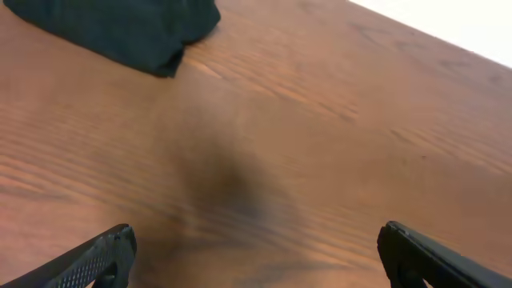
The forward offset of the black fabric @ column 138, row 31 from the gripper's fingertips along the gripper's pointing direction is 22.6 centimeters.
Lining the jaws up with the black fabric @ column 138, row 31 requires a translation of 12.7 centimeters to the left and 6.0 centimeters up.
